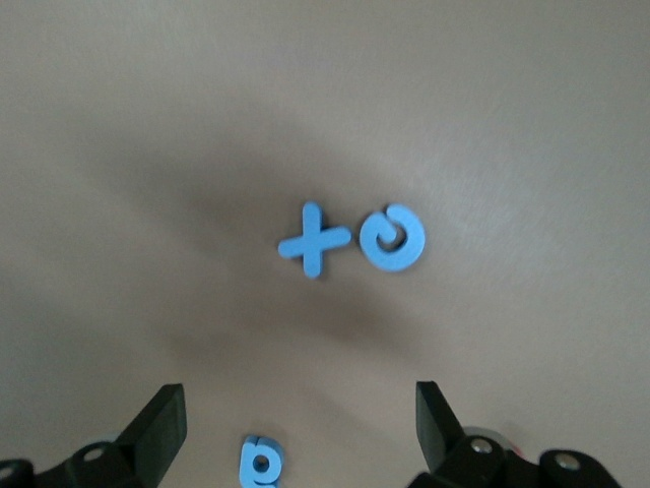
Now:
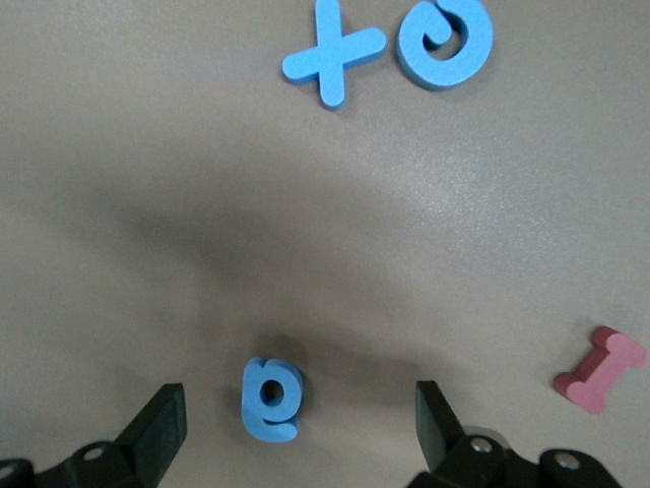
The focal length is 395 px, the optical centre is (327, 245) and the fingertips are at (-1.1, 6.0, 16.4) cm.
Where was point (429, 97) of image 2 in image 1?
[381, 273]
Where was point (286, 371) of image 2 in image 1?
[271, 449]
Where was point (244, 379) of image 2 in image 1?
[242, 452]
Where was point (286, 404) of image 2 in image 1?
[271, 471]
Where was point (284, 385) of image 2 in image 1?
[270, 459]
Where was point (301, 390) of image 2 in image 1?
[282, 462]
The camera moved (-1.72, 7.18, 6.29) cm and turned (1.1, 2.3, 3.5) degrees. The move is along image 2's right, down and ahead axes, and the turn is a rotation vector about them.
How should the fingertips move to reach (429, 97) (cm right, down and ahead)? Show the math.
In image 1: (381, 273)
Lens distortion: small
With the camera's turn undone = (381, 273) rotated by (-1.1, -2.3, -3.5) degrees = (367, 278)
Parallax in y = 278 − 97 = 181 px
Pixels from centre = 278 − 245 = 33 px
Depth = (focal length × move down − pixels from centre × move ahead) / parallax = (395 × 7.18 − 33 × 6.29) / 181 = (2836.1 − 207.57) / 181 = 2628.53 / 181 = 14.5 cm
Right of the camera = (x − centre x) × depth / focal length = (429 − 327) × 14.5 / 395 = 3.7 cm
Down from the camera = (y − centre y) × depth / focal length = (97 − 245) × 14.5 / 395 = -5.4 cm
From the fingertips = (right, down, depth) − fingertips = (3.7, -5.4, 14.5) − (-1.1, 6.0, 16.4) = (4.8, -11.4, -1.9) cm
Between the fingers? no
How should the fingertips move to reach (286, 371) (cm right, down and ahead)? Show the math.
In image 1: (271, 449)
Lens distortion: small
With the camera's turn undone = (271, 449) rotated by (-1.1, -2.3, -3.5) degrees = (267, 464)
Parallax in y = 464 − 371 = 93 px
Pixels from centre = 464 − 245 = 219 px
Depth = (focal length × move down − pixels from centre × move ahead) / parallax = (395 × 7.18 − 219 × 6.29) / 93 = (2836.1 − 1377.51) / 93 = 1458.59 / 93 = 15.7 cm
Right of the camera = (x − centre x) × depth / focal length = (286 − 327) × 15.7 / 395 = -1.6 cm
Down from the camera = (y − centre y) × depth / focal length = (371 − 245) × 15.7 / 395 = 5.0 cm
From the fingertips = (right, down, depth) − fingertips = (-1.6, 5.0, 15.7) − (-1.1, 6.0, 16.4) = (-0.5, -1.0, -0.7) cm
Between the fingers? maybe
